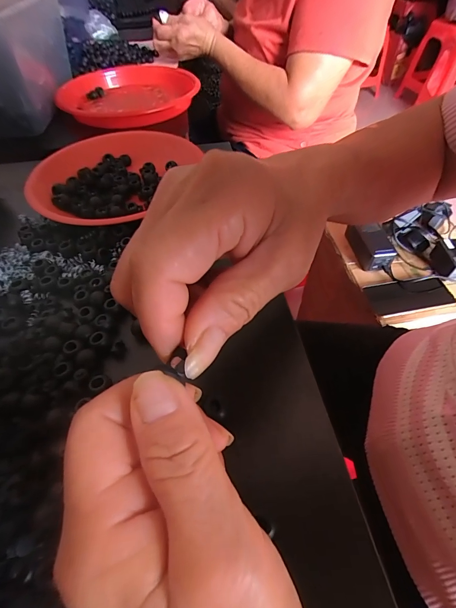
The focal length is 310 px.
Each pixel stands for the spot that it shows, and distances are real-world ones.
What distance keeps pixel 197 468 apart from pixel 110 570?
31 mm

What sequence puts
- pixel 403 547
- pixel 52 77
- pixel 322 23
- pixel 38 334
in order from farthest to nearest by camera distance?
1. pixel 52 77
2. pixel 322 23
3. pixel 403 547
4. pixel 38 334

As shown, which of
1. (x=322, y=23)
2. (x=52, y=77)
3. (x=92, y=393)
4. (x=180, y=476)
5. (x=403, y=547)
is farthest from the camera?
(x=52, y=77)

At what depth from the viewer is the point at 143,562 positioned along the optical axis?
82 millimetres

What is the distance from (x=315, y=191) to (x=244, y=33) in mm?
726

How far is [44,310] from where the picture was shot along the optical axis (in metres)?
0.255

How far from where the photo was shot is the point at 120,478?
0.314ft

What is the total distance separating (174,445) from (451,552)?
0.884ft

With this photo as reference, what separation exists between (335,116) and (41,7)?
623 millimetres

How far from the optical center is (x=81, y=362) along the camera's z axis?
0.220 metres

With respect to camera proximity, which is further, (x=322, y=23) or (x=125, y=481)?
(x=322, y=23)

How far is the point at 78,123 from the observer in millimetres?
513

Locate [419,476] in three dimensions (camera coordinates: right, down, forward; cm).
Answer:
(15.6, 14.1, 25.5)

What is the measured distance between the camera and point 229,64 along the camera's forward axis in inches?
26.28

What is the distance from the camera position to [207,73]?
1.266 metres

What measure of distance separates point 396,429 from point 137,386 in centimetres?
26.7

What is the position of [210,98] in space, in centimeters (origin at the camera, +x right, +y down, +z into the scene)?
(-7.7, -90.4, 138.0)

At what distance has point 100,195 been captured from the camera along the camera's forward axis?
34.6 cm

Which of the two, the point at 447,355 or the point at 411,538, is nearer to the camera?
the point at 411,538

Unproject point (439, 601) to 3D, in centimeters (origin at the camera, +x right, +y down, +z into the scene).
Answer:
(16.6, 23.3, 24.5)

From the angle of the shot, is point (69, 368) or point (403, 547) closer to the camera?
point (69, 368)

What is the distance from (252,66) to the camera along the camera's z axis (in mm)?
659

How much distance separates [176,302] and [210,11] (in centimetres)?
88.8
